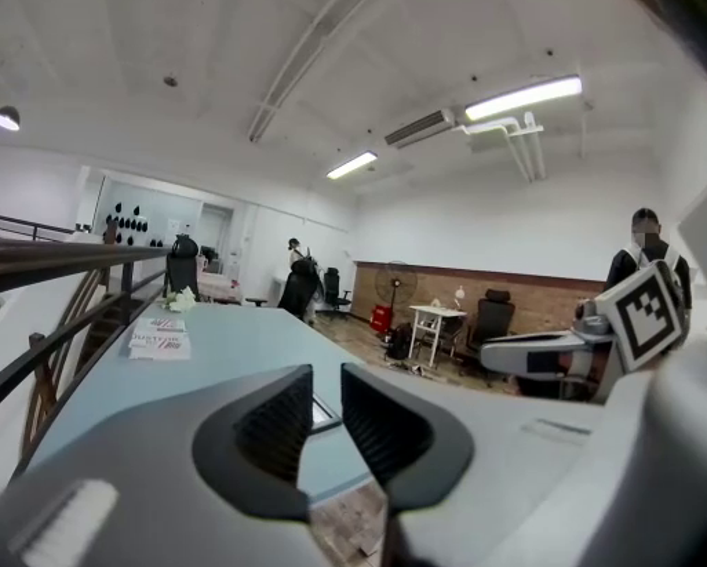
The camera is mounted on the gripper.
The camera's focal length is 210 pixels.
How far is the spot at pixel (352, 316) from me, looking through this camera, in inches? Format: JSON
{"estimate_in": 201.8}
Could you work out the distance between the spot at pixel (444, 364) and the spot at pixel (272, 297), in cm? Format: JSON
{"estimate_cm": 341.9}
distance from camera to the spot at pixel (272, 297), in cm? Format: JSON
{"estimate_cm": 418.6}
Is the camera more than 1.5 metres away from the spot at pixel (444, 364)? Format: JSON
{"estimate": true}
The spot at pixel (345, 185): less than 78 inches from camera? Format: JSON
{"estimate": false}
